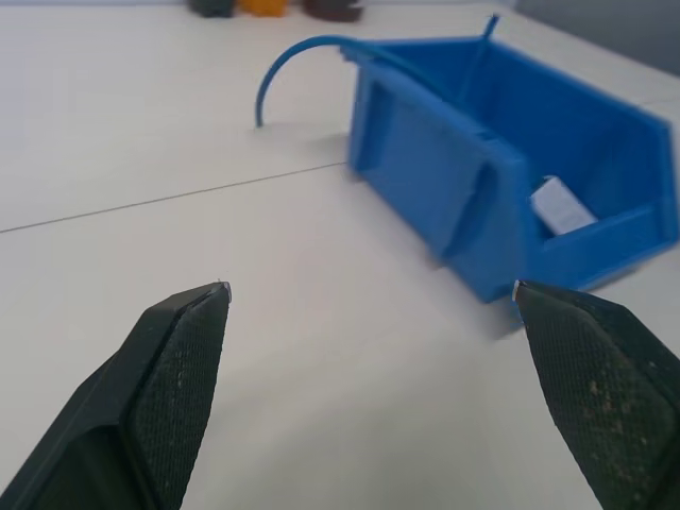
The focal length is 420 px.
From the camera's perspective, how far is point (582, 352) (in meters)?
0.074

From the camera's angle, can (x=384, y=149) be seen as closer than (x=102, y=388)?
No

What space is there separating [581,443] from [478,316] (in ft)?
0.515

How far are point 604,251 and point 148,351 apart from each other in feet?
0.726

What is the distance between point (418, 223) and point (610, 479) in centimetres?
19.7

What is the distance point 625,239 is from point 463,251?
3.35 inches

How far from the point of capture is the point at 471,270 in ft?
0.750

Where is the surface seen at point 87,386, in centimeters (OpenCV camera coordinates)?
(-3.8, 2.0, 6.2)

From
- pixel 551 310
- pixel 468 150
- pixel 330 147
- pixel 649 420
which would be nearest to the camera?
pixel 649 420

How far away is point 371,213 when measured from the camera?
280 millimetres

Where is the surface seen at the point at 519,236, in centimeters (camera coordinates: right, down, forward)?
(7.8, -0.9, 18.3)

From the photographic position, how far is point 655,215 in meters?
0.234

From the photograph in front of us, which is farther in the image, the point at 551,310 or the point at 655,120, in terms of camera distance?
the point at 655,120

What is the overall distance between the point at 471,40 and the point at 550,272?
0.645 feet

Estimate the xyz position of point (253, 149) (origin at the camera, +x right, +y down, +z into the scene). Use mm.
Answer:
(-64, -80, 310)

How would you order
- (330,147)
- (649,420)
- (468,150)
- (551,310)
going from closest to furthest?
(649,420) < (551,310) < (468,150) < (330,147)

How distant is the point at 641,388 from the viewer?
61mm

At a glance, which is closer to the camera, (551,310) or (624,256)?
(551,310)

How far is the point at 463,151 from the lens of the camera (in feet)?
0.663

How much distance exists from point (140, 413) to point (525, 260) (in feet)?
0.546

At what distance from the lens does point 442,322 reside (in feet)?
0.725

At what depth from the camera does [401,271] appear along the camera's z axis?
9.59 inches

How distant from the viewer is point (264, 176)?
28.7cm
